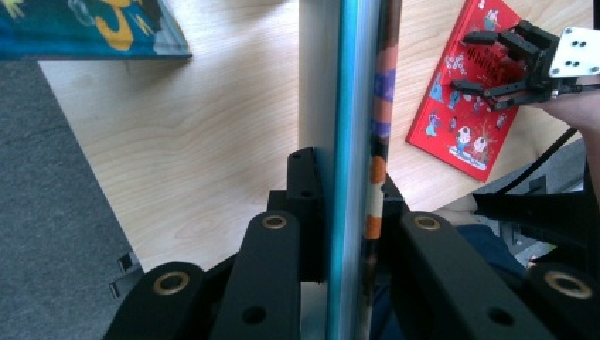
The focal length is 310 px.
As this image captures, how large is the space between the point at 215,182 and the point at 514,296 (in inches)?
13.46

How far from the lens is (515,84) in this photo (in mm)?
393

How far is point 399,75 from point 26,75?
0.93 meters

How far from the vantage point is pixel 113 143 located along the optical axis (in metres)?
0.32

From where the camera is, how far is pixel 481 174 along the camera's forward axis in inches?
19.48

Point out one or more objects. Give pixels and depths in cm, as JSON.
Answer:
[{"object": "book", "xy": [354, 142], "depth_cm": 6.7}]

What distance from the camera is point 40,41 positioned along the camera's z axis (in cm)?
14.6

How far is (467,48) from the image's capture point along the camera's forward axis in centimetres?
43.9

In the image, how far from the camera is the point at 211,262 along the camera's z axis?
381 mm

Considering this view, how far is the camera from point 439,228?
73mm

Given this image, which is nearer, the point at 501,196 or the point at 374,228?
the point at 374,228

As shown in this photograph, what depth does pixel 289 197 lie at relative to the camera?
83 mm

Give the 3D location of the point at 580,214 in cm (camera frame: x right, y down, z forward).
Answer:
(42.7, 6.8, 46.3)

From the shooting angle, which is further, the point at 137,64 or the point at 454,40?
the point at 454,40

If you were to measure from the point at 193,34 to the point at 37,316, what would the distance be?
3.431 ft

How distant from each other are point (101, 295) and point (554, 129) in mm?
1232

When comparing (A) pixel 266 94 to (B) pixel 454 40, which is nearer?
(A) pixel 266 94

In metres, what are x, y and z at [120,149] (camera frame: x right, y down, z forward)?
(-0.190, -0.022, 0.326)
